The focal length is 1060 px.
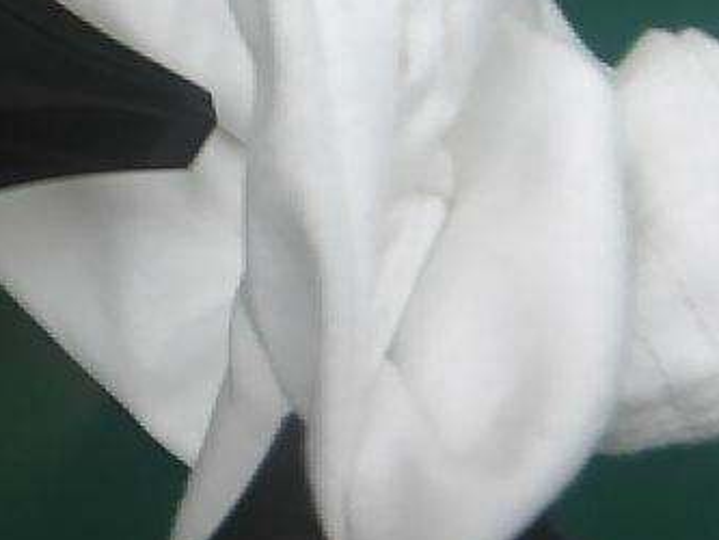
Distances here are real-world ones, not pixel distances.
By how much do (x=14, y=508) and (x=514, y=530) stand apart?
0.276 meters

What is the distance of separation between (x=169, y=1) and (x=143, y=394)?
0.118m

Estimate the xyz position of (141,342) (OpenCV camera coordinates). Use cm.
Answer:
(-6.4, 2.1, 31.8)

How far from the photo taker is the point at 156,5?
31.9 cm

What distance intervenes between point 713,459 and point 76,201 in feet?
0.648

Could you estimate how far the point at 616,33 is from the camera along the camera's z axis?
29.8 centimetres

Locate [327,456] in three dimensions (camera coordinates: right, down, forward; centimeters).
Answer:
(-0.3, 1.8, 10.2)

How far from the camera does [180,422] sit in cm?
31.1

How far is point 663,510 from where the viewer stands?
272 mm

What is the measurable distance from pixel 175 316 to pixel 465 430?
22.6cm

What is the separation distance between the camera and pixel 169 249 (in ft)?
1.041

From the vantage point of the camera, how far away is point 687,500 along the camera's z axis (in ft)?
0.888

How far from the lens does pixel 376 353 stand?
10.5 centimetres

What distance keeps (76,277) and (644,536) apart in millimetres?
180

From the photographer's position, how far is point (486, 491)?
9.3 centimetres

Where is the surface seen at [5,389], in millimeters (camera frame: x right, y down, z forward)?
(-112, 38, 345)

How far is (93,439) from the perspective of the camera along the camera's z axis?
330 millimetres
